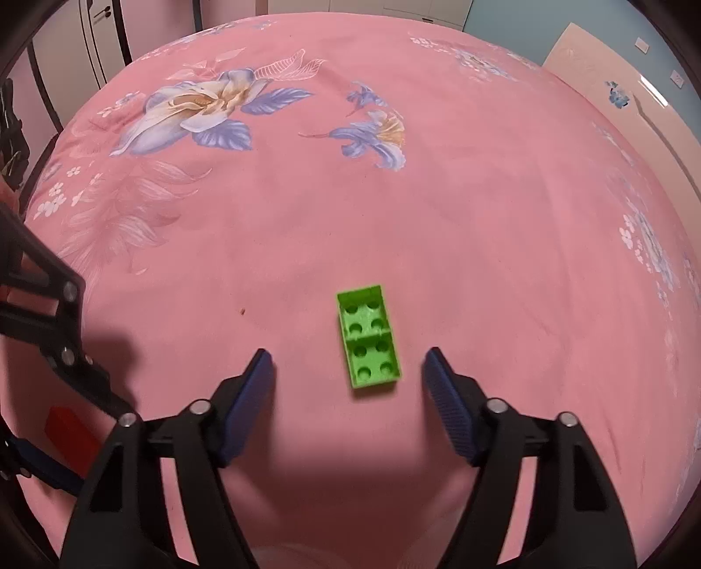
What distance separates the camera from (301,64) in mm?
252

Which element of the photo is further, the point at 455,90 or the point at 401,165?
the point at 455,90

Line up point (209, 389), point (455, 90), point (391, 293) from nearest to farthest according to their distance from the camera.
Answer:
point (209, 389), point (391, 293), point (455, 90)

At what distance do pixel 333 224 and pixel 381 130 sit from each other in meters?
0.10

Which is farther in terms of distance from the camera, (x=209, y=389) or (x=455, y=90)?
(x=455, y=90)

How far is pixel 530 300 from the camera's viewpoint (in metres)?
0.15

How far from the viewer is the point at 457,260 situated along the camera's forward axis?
15.2 centimetres

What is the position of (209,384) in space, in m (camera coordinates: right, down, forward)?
(-0.067, 0.047, 0.111)

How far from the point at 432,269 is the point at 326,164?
98mm

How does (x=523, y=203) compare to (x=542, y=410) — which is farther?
(x=523, y=203)

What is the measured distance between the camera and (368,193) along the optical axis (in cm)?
16.1

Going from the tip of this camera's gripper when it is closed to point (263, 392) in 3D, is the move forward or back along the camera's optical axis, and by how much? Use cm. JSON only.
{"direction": "back", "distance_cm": 2.9}

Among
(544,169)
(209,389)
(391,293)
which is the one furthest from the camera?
(544,169)

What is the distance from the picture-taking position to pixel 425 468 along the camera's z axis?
105mm

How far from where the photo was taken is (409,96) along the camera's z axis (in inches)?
9.20

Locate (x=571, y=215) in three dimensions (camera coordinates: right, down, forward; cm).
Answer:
(23.5, -7.5, 20.1)

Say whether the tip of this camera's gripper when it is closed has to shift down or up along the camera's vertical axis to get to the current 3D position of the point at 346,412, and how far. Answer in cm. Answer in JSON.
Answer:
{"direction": "down", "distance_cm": 2.2}

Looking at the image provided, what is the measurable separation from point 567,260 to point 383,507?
227 mm

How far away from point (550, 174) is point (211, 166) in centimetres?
34.4

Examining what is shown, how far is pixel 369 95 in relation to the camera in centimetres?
20.7

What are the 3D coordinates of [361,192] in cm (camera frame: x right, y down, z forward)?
(0.9, -5.8, 16.1)

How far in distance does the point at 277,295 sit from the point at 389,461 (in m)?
0.10

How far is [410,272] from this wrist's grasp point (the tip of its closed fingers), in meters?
0.06

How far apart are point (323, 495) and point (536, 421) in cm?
9.6

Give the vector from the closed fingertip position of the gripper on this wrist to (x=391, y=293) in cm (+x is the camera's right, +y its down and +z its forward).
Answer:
(2.2, -3.3, 1.0)

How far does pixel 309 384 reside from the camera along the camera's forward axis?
118mm

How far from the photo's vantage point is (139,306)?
0.388 feet
